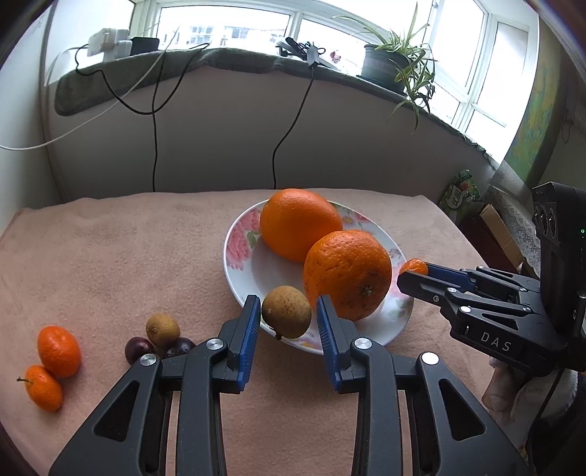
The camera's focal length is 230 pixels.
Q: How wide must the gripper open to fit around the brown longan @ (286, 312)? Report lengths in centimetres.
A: 2.5 centimetres
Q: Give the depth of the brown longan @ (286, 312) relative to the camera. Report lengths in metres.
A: 0.110 metres
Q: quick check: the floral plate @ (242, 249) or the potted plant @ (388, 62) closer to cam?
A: the floral plate
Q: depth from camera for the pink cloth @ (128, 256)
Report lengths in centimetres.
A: 18.0 centimetres
